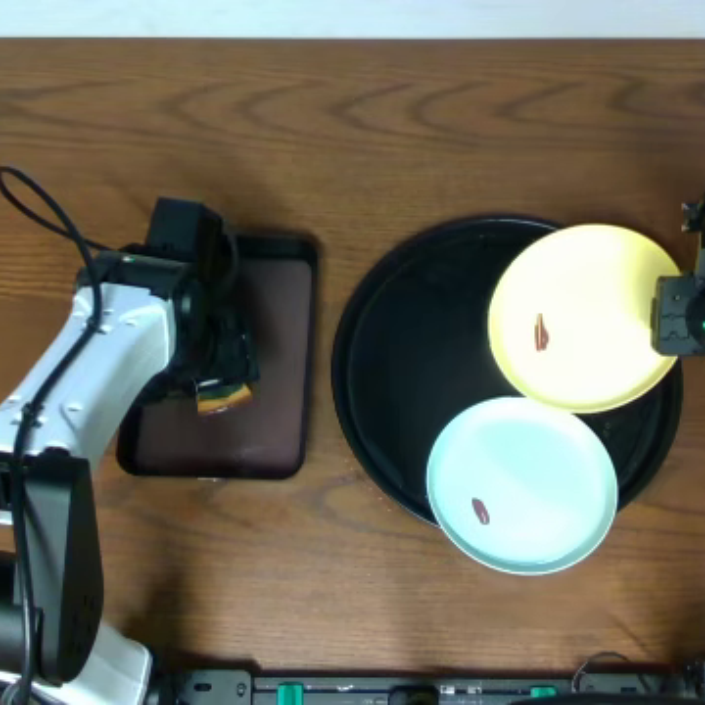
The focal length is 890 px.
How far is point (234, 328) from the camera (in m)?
0.810
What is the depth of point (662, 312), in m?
0.724
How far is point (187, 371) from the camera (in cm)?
76.0
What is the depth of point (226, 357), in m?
0.803
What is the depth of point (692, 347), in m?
0.731
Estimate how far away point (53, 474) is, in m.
0.447
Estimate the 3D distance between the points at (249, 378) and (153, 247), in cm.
17.1
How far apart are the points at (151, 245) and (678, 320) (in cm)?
42.6
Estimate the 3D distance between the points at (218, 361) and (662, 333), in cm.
38.1
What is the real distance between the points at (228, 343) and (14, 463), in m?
0.353
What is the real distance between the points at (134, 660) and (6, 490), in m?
0.244
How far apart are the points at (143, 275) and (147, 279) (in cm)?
0.6
